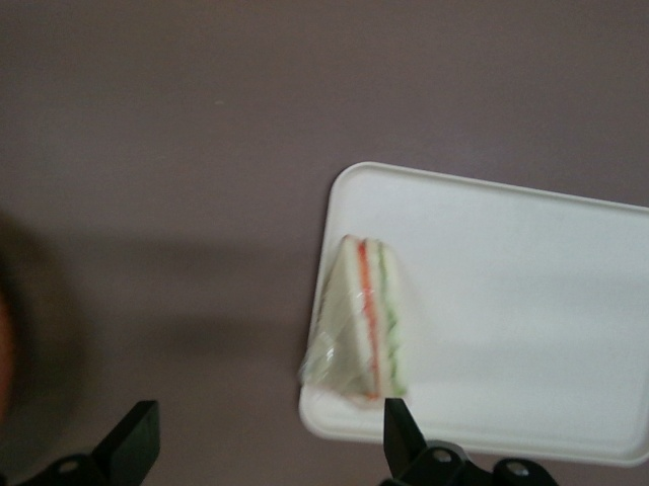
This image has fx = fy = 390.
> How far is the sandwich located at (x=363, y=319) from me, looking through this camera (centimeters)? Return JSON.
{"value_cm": 34.3}
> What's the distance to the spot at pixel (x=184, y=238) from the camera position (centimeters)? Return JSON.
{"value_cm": 36.3}
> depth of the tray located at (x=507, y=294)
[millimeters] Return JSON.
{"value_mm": 388}
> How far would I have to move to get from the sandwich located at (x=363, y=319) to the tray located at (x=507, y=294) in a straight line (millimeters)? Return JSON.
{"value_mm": 155}
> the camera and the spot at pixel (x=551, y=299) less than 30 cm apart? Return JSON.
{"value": false}
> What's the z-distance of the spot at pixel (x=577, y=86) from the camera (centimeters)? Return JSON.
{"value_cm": 37.9}
